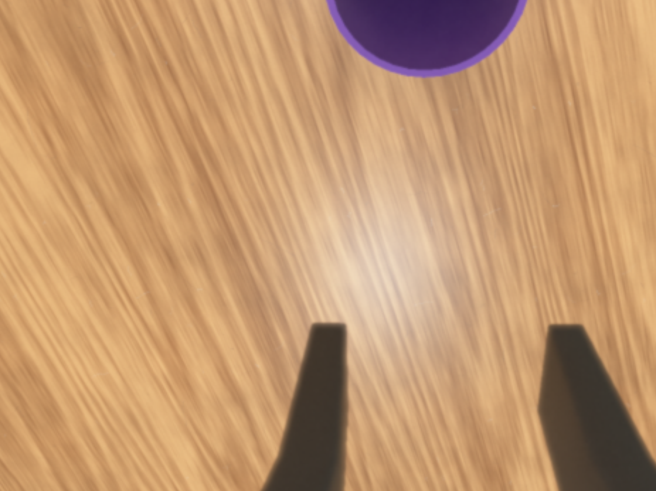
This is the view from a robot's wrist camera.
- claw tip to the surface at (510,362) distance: 40 cm
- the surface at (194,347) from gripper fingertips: 41 cm
